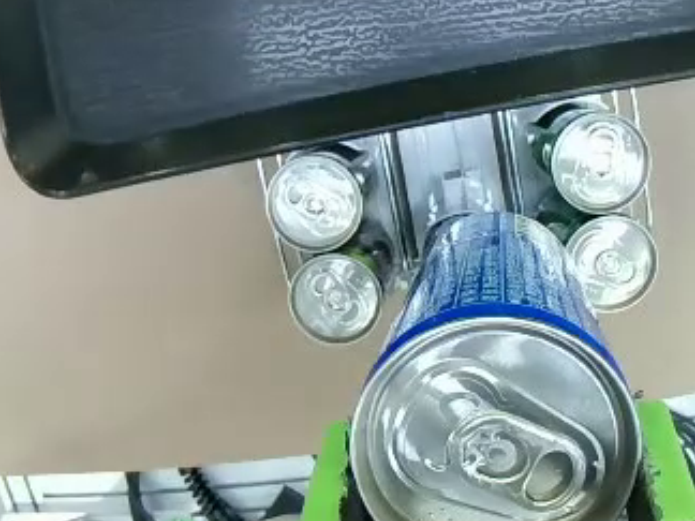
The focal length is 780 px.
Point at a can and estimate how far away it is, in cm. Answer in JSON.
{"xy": [593, 151], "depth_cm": 38.4}
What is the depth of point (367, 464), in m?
0.122
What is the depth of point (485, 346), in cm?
12.0
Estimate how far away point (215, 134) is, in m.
0.337
